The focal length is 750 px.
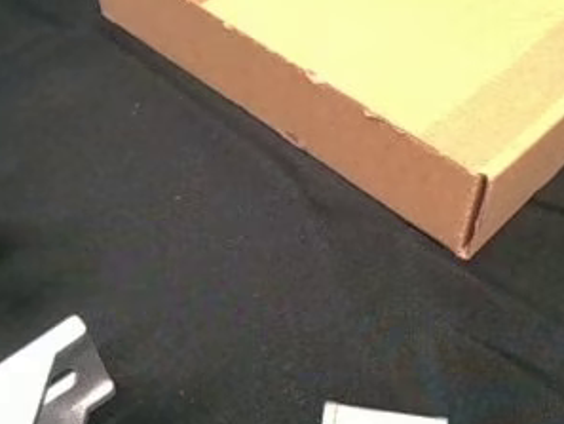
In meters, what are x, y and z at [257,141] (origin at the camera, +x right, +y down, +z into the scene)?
(-0.009, -0.027, 0.287)

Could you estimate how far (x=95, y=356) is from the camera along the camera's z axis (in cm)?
20.8

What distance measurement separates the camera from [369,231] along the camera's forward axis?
26.1 cm

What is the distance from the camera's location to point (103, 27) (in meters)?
0.33

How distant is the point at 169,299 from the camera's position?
0.24m

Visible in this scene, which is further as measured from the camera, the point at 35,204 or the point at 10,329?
the point at 35,204

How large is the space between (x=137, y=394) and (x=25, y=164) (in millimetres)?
106

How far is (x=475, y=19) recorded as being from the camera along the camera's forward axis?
1.096 feet

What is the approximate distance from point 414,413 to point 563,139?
11.0 cm

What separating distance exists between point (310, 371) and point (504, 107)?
0.14 metres

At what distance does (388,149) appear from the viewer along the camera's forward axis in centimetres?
24.5

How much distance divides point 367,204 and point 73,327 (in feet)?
0.38

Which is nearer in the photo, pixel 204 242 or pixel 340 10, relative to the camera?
pixel 204 242

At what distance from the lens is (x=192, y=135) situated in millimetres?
290

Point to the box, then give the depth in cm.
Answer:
[293,78], 26.1 cm

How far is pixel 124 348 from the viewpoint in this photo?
0.23 metres

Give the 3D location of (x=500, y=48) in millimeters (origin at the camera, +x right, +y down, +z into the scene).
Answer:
(95, -71, 321)

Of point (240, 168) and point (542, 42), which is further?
point (542, 42)
